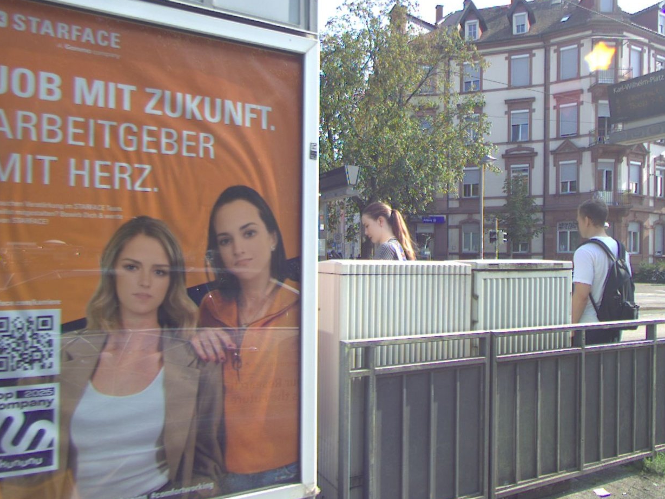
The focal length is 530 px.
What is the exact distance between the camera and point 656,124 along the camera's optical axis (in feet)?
17.0

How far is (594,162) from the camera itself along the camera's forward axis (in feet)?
108

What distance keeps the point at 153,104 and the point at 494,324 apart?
199 centimetres

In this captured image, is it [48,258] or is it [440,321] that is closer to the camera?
[48,258]

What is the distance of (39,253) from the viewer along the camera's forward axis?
1858mm

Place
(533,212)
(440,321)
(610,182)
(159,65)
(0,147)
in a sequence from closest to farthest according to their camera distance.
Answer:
(0,147), (159,65), (440,321), (610,182), (533,212)

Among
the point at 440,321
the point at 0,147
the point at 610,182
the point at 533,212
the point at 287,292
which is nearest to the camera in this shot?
the point at 0,147

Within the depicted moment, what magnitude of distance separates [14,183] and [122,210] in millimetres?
328

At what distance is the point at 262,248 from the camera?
7.20 ft

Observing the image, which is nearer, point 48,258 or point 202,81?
point 48,258

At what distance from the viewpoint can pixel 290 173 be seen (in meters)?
2.21

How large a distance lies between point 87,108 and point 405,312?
5.25 ft

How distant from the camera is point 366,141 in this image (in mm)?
22521

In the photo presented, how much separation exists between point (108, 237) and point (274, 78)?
2.92 feet

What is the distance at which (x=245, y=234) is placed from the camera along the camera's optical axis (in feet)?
7.08

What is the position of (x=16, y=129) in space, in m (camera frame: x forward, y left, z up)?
(1.85, 1.03, 0.38)

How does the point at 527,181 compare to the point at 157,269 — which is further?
the point at 527,181

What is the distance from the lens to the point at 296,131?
222 centimetres

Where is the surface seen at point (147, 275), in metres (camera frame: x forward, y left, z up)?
(2.00, 0.67, -0.09)

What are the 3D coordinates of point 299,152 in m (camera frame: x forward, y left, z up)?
(2.23, 0.13, 0.39)

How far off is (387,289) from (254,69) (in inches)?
44.6

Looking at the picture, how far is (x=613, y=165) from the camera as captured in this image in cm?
3275

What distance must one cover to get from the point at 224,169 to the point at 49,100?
61 centimetres
